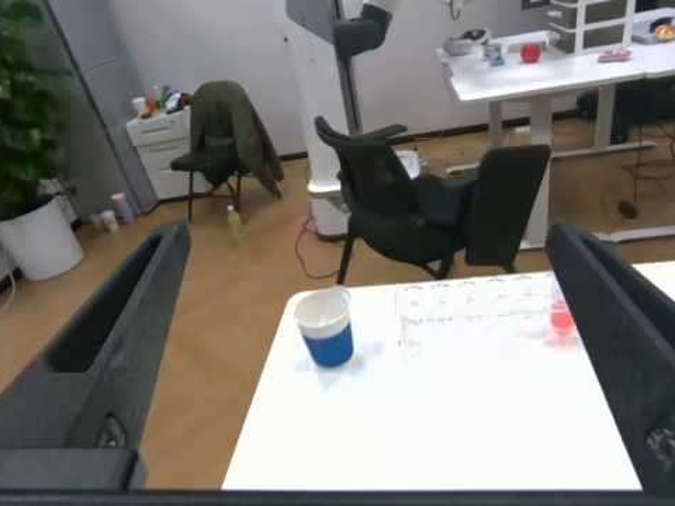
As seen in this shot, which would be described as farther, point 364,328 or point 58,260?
point 58,260

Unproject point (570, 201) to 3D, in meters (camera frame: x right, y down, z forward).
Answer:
(1.152, -0.254, 2.247)

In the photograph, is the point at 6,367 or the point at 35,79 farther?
the point at 35,79

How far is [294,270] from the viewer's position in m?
2.205

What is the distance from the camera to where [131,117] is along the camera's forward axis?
3.168 meters

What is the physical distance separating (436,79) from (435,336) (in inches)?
117.07

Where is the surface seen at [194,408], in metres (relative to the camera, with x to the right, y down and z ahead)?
(-0.501, 0.546, 1.586)

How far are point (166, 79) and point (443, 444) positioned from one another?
139.59 inches

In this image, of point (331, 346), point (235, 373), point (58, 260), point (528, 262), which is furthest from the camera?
point (58, 260)

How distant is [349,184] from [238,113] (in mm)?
1360

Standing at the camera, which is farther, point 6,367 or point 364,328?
point 6,367

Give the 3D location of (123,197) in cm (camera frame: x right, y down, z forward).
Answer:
(-143.7, -37.2, 301.6)

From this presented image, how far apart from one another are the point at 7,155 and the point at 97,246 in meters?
0.781

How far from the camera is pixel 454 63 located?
2.102 meters

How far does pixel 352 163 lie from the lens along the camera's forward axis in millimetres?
1457

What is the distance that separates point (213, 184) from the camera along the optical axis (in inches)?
121.37

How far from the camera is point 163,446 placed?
1.470 meters

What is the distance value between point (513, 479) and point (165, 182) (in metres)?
3.190

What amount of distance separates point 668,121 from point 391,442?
3209 millimetres

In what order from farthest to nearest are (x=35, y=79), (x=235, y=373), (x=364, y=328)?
(x=35, y=79) > (x=235, y=373) > (x=364, y=328)

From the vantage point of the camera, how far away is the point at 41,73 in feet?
7.883

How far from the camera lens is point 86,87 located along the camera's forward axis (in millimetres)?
2742

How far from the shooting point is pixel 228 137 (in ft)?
9.307
